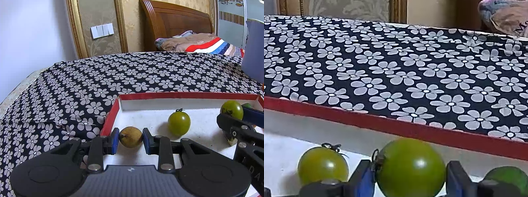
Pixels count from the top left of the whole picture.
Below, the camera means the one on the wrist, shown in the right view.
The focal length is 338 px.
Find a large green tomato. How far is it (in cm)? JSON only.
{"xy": [410, 177], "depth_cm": 13.3}
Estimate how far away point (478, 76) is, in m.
0.404
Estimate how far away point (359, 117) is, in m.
0.247
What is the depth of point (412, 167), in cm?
13.4
